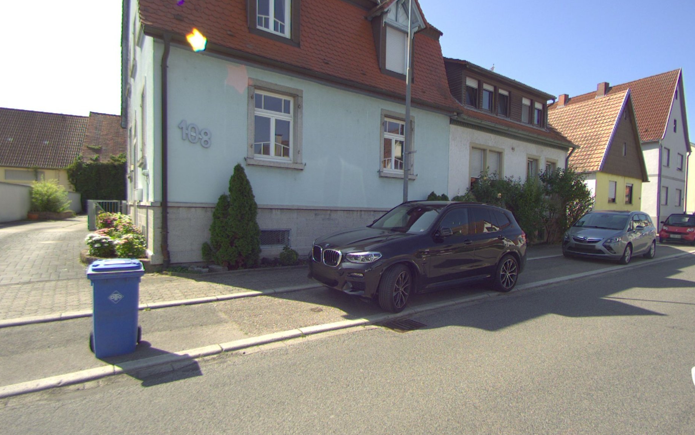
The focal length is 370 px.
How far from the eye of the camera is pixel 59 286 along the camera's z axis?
6.16 m

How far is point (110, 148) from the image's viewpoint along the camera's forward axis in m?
37.3

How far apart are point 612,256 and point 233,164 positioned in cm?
1217

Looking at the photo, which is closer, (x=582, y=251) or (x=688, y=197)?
(x=582, y=251)

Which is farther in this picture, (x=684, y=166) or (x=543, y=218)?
(x=684, y=166)

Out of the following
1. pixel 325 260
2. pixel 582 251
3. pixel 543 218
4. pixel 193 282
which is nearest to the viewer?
pixel 325 260

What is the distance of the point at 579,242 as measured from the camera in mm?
11759

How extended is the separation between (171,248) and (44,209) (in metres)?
20.8

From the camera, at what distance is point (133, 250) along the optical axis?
779 centimetres

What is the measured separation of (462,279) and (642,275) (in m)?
5.51

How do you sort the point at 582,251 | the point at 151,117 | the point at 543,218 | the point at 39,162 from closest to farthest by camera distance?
the point at 151,117 < the point at 582,251 < the point at 543,218 < the point at 39,162

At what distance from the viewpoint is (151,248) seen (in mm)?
7622

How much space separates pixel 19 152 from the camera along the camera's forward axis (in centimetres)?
3405

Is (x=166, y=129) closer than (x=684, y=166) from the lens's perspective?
Yes

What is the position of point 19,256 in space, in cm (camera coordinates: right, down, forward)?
(-736, 84, 836)

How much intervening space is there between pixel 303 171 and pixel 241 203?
87.3 inches

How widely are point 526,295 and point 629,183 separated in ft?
74.0

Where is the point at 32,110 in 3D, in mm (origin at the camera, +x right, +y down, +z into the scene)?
(-31405, -10195, 37343)

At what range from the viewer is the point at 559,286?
764 cm

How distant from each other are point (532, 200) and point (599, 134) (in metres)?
10.5

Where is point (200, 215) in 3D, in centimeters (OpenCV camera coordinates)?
(-322, -3, 817)

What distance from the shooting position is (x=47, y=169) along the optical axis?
34451 millimetres

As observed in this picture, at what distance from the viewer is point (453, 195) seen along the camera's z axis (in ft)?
43.1
